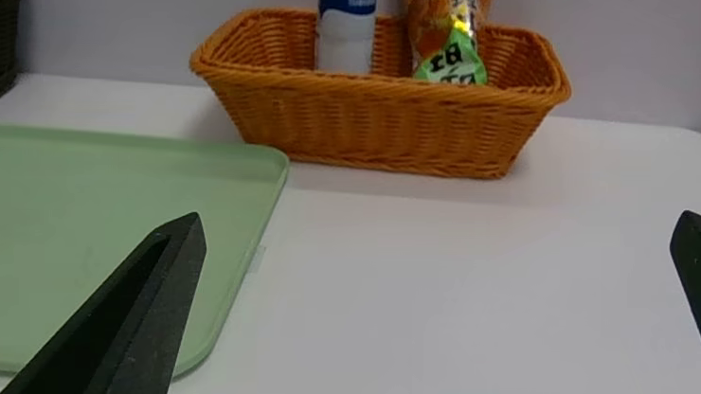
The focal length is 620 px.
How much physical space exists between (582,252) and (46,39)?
0.579 meters

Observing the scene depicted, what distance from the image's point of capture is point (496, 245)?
42.8cm

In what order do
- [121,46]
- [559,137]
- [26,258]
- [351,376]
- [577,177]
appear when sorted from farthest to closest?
1. [121,46]
2. [559,137]
3. [577,177]
4. [26,258]
5. [351,376]

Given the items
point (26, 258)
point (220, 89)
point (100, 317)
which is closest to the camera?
point (100, 317)

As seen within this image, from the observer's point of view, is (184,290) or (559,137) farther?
(559,137)

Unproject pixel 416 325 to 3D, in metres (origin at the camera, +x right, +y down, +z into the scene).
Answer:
(0.038, 0.074, 0.347)

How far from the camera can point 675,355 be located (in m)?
0.329

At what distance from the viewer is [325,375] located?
12.21 inches

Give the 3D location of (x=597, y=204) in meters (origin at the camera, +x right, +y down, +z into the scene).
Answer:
(0.201, 0.006, 0.493)

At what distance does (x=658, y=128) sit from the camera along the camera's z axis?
63.5cm

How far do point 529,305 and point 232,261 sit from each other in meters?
0.188

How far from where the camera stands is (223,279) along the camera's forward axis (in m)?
0.381

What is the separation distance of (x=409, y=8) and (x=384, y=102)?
14.5 centimetres

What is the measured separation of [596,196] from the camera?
0.506 metres

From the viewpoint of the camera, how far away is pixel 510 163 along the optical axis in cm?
50.4

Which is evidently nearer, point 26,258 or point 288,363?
point 288,363

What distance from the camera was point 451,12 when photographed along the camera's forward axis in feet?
1.719

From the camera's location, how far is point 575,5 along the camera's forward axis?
0.593 metres

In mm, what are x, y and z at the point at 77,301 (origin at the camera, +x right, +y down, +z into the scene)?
(-156, 60, 356)

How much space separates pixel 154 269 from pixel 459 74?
43.4 cm

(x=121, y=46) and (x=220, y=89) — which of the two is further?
(x=121, y=46)

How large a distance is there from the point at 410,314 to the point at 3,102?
49.4 centimetres

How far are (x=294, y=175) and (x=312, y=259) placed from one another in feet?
0.404
